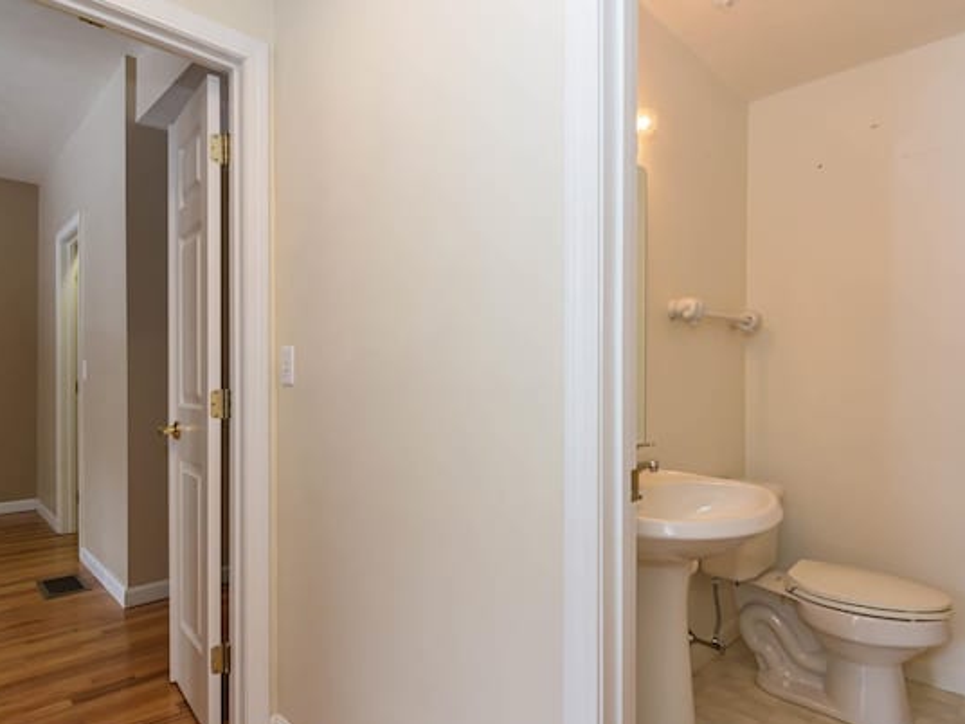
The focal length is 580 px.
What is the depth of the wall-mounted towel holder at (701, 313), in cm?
210.5
